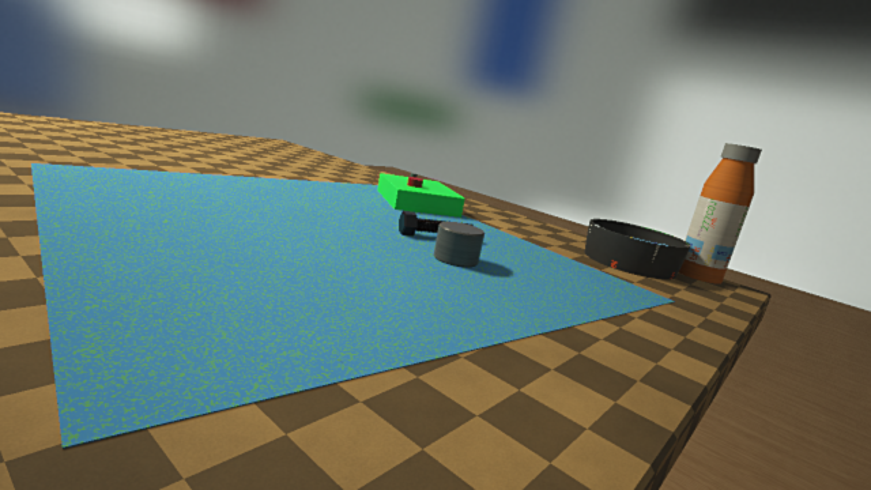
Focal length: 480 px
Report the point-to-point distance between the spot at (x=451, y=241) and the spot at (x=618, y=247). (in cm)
17
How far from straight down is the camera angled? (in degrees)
75
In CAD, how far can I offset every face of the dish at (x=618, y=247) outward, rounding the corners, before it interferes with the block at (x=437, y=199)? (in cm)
13
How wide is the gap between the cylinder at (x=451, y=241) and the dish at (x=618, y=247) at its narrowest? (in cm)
14
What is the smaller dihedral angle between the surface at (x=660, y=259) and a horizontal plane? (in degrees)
84
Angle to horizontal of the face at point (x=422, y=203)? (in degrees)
90
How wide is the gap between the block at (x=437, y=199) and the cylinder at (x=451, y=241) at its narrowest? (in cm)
14
